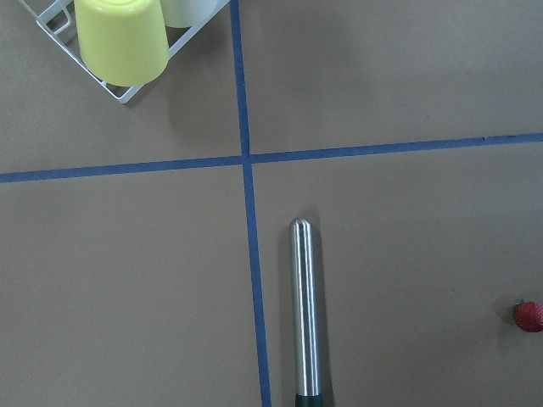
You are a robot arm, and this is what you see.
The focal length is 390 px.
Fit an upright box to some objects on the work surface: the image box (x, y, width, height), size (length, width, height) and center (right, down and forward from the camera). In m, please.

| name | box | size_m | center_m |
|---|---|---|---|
| silver metal rod | [290, 219, 31, 177] | [0.175, 0.023, 0.018] | [0.033, 0.104, 0.407] |

